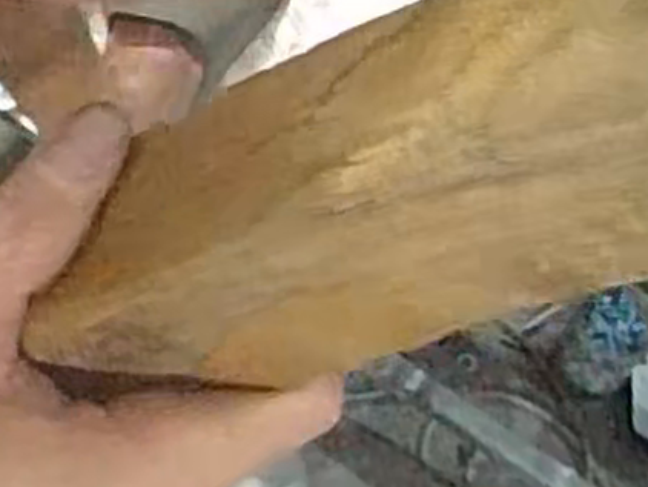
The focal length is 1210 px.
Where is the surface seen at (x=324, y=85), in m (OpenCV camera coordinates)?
(0.000, -0.030, 0.227)

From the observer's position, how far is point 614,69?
0.603 ft

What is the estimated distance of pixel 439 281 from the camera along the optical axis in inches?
8.67

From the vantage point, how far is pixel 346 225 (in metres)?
0.210

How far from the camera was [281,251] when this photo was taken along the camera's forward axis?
0.217 meters

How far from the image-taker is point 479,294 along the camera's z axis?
22.2 cm

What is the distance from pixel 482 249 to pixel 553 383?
1.398 metres

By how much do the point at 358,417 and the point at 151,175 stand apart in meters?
1.306

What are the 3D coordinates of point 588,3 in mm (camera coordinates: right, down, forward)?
(42, -38, 192)

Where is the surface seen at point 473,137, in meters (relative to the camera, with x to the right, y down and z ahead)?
(0.024, -0.017, 0.197)

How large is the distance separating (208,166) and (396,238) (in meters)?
0.047

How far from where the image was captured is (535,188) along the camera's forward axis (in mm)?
197

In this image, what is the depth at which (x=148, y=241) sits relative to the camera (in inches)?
9.36

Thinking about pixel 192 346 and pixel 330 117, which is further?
pixel 192 346

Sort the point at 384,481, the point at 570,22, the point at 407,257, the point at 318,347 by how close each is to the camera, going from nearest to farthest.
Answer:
the point at 570,22
the point at 407,257
the point at 318,347
the point at 384,481

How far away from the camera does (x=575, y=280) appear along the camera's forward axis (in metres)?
0.216

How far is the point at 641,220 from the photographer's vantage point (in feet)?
0.655

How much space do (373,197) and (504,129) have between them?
0.085 feet

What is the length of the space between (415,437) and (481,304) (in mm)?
1323

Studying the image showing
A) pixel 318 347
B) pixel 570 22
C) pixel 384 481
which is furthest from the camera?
pixel 384 481

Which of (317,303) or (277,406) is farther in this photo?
(277,406)

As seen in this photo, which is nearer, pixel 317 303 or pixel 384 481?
pixel 317 303

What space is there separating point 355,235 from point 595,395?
1407mm
